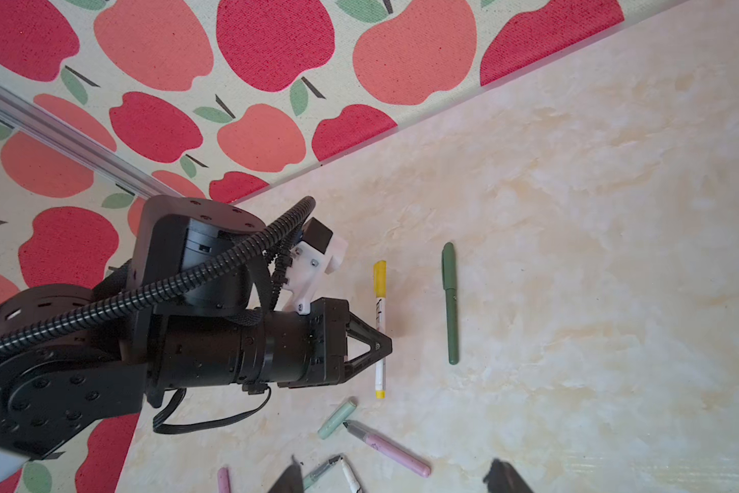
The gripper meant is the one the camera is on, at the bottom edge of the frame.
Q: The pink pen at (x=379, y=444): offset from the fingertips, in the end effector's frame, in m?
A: The fingertips will meet the pink pen at (x=379, y=444) after a gripper-frame move of 0.015 m to the left, 0.225 m down and 0.199 m forward.
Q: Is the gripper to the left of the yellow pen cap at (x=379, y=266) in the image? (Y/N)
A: N
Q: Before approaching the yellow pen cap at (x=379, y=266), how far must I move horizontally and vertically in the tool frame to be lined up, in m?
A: It's 0.016 m to the left and 0.083 m down.
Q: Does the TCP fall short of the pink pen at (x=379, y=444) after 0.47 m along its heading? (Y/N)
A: N
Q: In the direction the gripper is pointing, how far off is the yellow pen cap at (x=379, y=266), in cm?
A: Approx. 32.9 cm.
